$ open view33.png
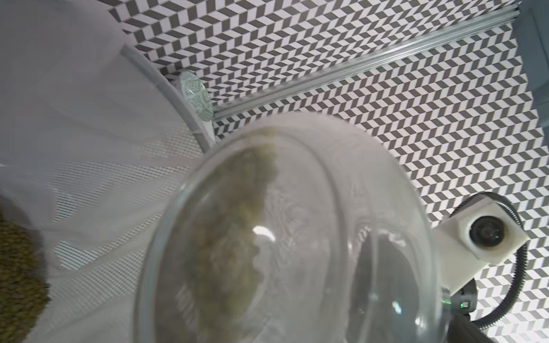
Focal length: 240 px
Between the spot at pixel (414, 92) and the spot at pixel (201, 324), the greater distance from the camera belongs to the spot at pixel (414, 92).
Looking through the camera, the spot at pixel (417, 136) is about 643 mm away.
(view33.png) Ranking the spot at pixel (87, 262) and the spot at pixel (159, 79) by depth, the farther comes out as the spot at pixel (87, 262).
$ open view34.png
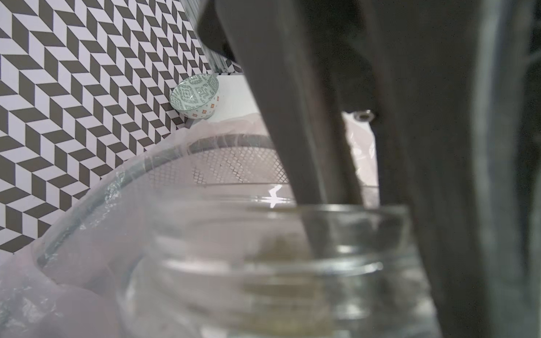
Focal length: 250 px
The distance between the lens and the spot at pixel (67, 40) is 397 mm.
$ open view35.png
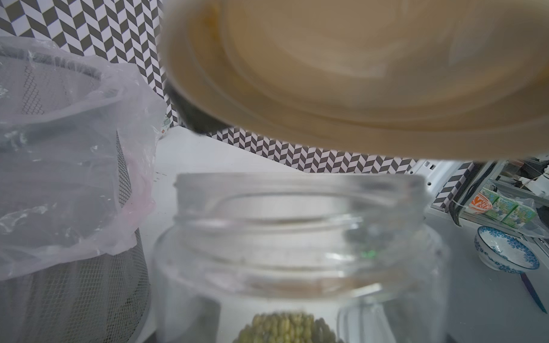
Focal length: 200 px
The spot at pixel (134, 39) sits 600 mm from the camera.
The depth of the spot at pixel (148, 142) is 216 mm.
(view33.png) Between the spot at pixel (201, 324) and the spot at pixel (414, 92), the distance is 778 mm.
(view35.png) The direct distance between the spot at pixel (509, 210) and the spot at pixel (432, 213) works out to 258 mm.
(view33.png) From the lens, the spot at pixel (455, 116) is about 614 mm away.
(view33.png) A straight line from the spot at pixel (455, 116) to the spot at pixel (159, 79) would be 741 mm long.
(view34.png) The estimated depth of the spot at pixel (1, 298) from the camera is 139 mm.
